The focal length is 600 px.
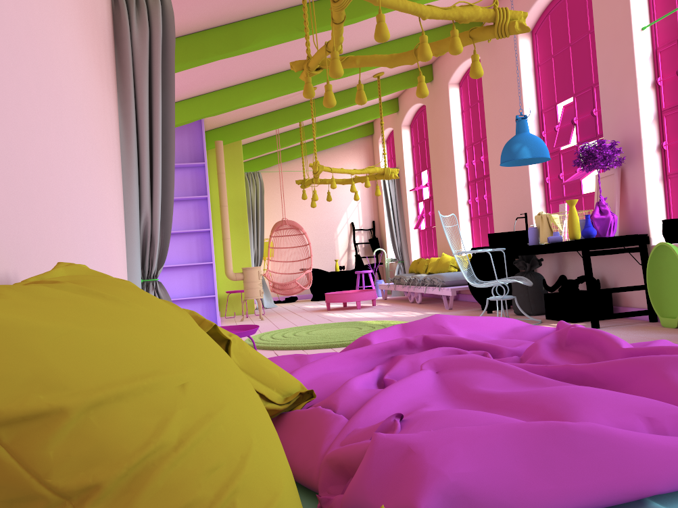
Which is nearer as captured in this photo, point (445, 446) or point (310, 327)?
point (445, 446)

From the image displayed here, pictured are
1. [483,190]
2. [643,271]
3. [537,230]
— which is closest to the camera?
[643,271]

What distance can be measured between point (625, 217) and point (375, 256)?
28.5ft

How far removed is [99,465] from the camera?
0.80 m

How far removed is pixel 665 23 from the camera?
548 cm

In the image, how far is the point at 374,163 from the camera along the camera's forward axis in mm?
14623

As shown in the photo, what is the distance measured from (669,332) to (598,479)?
4281 mm

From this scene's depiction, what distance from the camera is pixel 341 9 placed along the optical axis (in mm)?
3803

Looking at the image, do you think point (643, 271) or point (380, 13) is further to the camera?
point (643, 271)

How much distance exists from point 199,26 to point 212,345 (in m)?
5.10

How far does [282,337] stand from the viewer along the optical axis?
20.2 ft

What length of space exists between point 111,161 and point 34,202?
1656mm

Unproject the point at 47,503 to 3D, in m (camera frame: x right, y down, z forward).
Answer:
(-0.38, 0.33, 0.78)

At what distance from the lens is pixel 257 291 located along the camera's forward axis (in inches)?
363

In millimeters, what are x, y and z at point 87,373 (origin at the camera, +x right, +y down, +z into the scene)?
(-349, 165, 830)

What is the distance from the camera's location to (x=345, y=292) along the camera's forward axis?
10626 millimetres

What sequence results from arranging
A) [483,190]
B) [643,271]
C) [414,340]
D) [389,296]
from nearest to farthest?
[414,340] < [643,271] < [483,190] < [389,296]

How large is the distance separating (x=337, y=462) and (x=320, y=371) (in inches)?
29.4

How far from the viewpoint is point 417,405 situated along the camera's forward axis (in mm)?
1582

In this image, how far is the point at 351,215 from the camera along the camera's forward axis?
14.5 metres

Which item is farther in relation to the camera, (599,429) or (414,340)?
(414,340)

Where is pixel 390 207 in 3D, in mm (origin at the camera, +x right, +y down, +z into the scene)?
(1082, -988, 12626)

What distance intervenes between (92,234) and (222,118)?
22.4 feet
